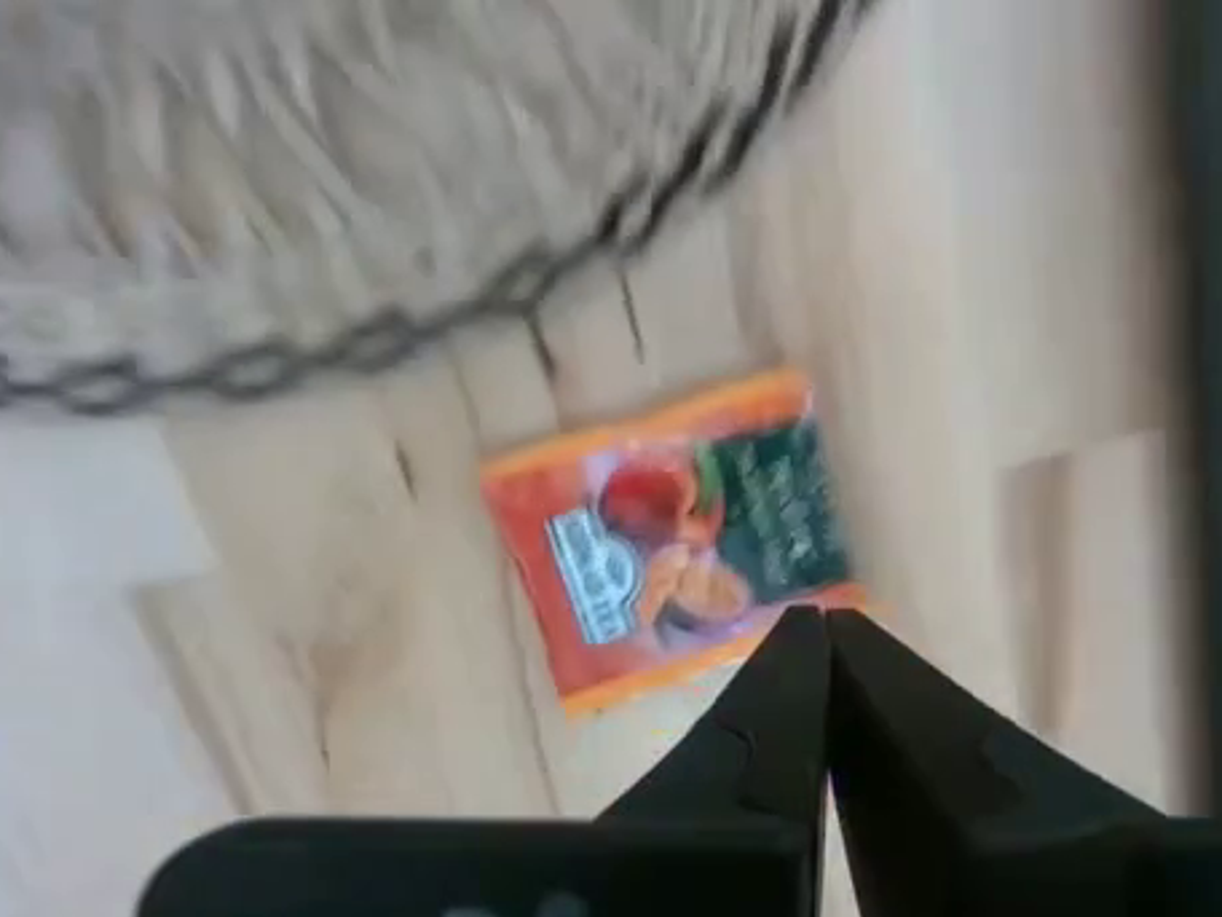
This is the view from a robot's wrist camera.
What's the grasp width for the orange tea sachet?
1. 0.026 m 2. 0.043 m 3. 0.072 m 4. 0.120 m
3
How far does the camera sit from the orange tea sachet?
1. 0.048 m 2. 0.198 m 3. 0.098 m
2
